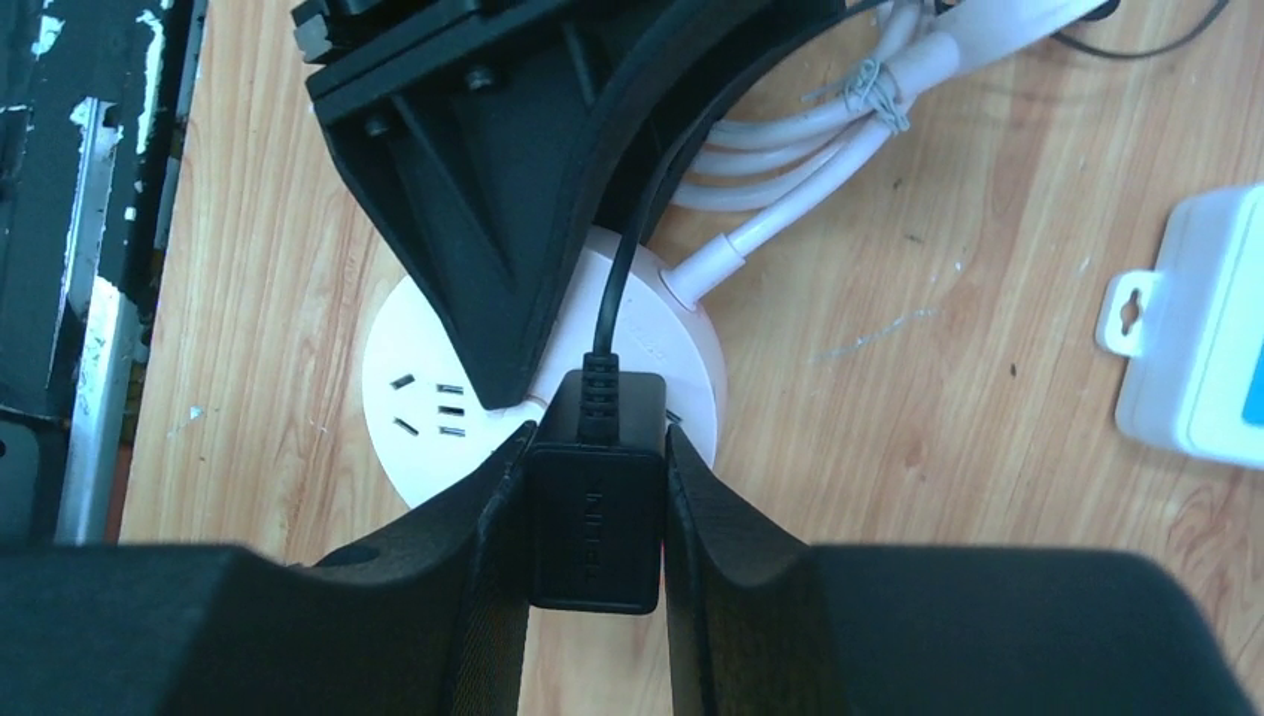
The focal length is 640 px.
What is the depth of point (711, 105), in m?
0.15
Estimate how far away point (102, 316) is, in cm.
21.8
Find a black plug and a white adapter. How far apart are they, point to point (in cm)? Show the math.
Black plug: pixel (593, 478), depth ~ 11.7 cm
White adapter: pixel (1182, 316), depth ~ 18.8 cm
Offset in the image plane ~ 17.4 cm
Depth offset = 18.8 - 11.7 = 7.1 cm
Distance = sqrt(offset in the image plane**2 + depth offset**2) = sqrt(17.4**2 + 7.1**2) = 18.8 cm
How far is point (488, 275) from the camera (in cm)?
14.9
